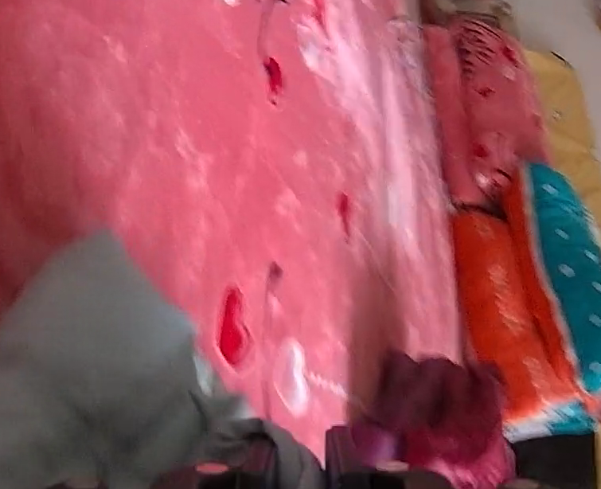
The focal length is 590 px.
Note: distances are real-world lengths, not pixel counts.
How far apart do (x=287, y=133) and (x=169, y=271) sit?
232 mm

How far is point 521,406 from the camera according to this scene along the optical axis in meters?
1.297

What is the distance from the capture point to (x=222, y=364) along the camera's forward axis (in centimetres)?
34.0

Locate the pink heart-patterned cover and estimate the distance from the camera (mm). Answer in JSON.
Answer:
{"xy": [33, 103], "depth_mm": 218}

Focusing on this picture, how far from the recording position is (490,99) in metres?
1.617

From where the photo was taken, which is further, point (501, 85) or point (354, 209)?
point (501, 85)

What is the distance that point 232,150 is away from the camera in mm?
392

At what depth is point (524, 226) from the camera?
4.752 ft

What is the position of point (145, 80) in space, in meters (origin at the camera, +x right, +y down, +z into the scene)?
(-0.082, -0.088, 0.301)

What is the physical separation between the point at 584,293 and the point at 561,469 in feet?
1.612

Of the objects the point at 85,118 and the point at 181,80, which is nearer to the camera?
the point at 85,118

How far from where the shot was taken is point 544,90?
2.031 meters

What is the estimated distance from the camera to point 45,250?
0.217m

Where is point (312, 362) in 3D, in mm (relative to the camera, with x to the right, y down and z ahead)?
(10, 97, 485)

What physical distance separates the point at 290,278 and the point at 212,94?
159mm

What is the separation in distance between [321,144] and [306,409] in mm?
264

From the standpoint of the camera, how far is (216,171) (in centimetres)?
36.7

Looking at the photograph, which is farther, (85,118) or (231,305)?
(231,305)
